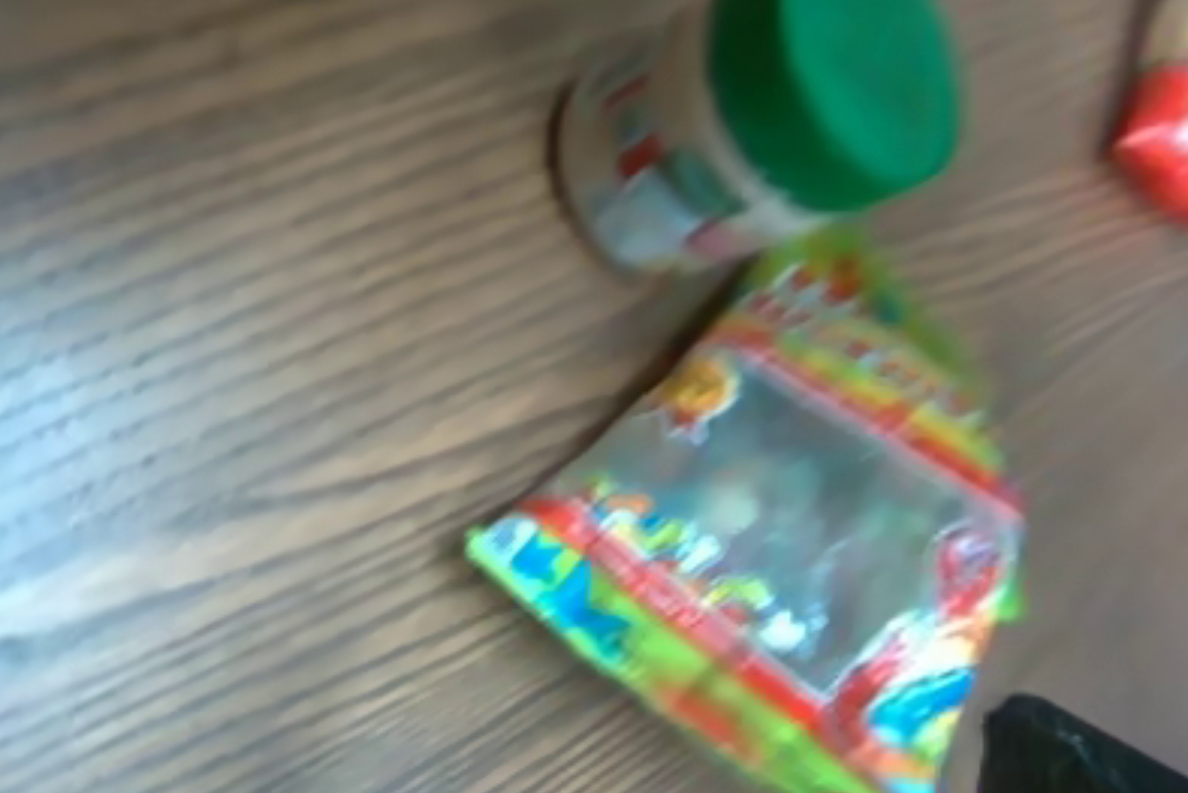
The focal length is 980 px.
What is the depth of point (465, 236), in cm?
25.9
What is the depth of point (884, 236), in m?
0.360
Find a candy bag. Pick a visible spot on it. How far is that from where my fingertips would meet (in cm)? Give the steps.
Where the fingertips would meet: at (445, 746), depth ~ 9.5 cm
Candy bag: at (758, 553), depth ~ 23.3 cm
Ahead = object depth - fingertip depth = 23.3 - 9.5 = 13.8 cm
Right of the fingertips ~ 7.3 cm
Down from the fingertips ~ 0.3 cm
Straight-line distance = sqrt(ahead**2 + right**2 + down**2) = sqrt(13.8**2 + 7.3**2 + 0.3**2) = 15.6 cm
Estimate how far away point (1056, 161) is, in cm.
44.1
